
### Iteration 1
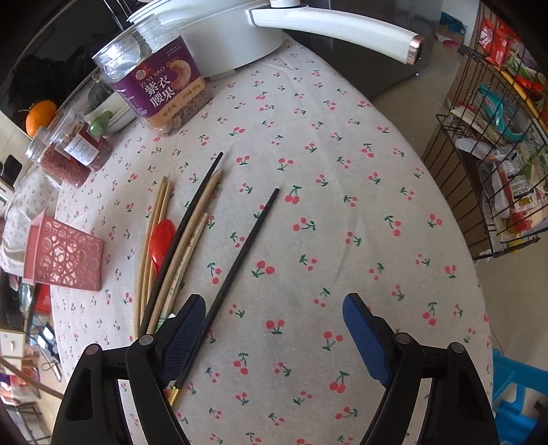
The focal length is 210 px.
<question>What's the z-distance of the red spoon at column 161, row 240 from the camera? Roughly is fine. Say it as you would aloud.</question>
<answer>eighteen centimetres</answer>
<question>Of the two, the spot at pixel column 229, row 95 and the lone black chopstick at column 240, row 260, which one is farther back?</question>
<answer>the spot at pixel column 229, row 95</answer>
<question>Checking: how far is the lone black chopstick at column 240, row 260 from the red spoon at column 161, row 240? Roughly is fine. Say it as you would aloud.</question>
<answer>eight centimetres</answer>

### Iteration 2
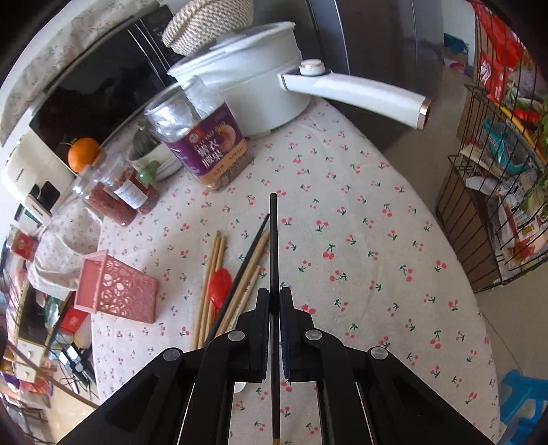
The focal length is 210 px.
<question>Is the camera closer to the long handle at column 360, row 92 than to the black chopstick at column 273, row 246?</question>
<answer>no</answer>
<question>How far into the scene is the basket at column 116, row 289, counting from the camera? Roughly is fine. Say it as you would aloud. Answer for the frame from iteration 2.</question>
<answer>nineteen centimetres</answer>
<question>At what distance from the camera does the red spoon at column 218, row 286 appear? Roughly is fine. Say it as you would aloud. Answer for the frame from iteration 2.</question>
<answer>twenty-three centimetres</answer>
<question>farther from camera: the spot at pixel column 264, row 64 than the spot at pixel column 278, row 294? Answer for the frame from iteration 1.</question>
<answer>yes</answer>
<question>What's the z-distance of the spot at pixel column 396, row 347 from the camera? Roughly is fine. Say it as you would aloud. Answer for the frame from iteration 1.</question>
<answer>seven centimetres</answer>
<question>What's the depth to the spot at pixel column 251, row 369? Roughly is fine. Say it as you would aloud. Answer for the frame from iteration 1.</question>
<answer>fourteen centimetres</answer>
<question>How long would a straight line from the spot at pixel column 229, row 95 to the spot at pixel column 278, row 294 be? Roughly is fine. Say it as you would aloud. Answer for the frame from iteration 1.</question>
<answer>twenty-six centimetres</answer>
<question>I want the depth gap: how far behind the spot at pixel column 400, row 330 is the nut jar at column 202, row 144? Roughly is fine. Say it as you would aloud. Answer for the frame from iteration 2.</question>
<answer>eight centimetres</answer>
